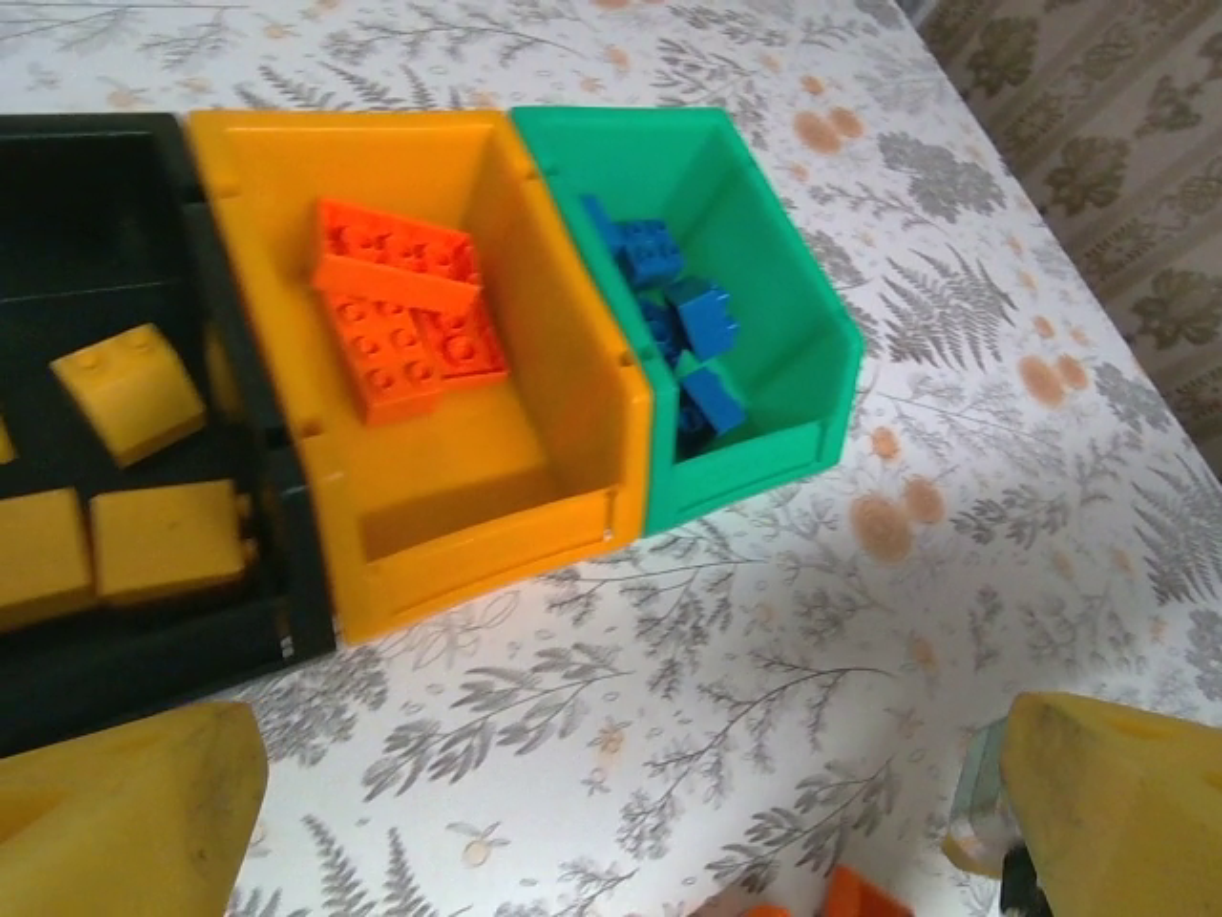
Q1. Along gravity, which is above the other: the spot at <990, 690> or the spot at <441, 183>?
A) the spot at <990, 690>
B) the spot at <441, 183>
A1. B

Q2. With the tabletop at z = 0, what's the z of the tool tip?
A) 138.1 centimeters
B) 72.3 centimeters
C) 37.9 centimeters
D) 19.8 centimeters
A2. D

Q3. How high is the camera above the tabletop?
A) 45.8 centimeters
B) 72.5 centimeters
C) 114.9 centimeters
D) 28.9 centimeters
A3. D

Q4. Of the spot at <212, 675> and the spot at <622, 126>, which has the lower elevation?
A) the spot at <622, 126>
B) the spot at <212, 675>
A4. B

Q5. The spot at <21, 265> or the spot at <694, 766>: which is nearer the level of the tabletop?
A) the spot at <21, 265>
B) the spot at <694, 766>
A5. B

